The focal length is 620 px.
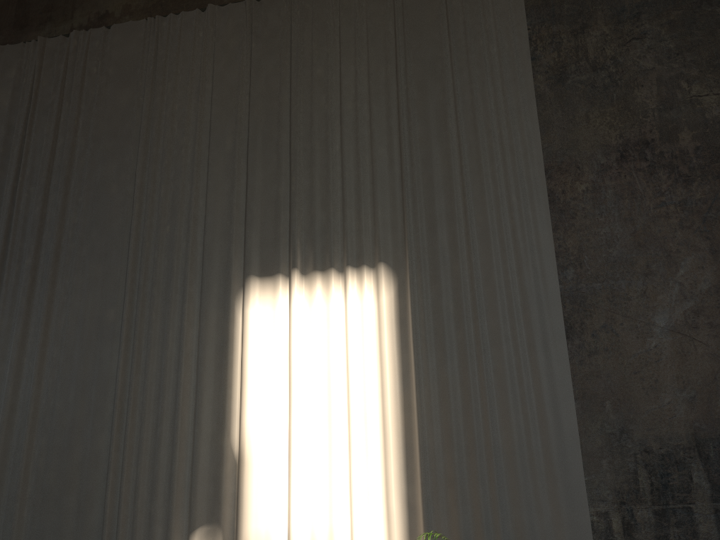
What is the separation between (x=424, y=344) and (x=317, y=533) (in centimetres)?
231

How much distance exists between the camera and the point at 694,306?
6550 millimetres

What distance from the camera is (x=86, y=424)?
718cm

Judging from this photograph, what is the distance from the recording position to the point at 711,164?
715 centimetres

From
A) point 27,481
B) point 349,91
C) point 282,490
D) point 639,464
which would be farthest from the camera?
point 349,91

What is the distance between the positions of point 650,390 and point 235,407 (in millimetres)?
4456

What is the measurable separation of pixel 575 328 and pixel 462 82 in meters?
3.38

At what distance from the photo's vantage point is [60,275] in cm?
810

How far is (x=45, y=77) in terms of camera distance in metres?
9.50

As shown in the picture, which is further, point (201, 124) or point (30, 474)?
point (201, 124)

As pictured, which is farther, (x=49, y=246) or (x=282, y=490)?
(x=49, y=246)

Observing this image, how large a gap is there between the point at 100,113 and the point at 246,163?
2.42 metres

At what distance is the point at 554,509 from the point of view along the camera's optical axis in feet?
19.2

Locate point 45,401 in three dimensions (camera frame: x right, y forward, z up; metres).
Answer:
(-3.81, 7.40, -1.58)

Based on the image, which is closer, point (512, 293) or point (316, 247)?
point (512, 293)

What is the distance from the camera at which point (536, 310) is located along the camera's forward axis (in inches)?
262

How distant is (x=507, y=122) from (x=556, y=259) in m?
1.79

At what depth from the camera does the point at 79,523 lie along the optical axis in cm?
670

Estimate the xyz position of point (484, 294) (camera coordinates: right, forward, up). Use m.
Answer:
(1.38, 6.92, -0.27)

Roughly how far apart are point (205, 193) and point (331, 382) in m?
3.11

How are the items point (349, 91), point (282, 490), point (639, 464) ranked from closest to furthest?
point (639, 464) < point (282, 490) < point (349, 91)

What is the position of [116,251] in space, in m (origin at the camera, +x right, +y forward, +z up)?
(-3.10, 8.04, 0.23)

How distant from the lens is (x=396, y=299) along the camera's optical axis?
708 cm
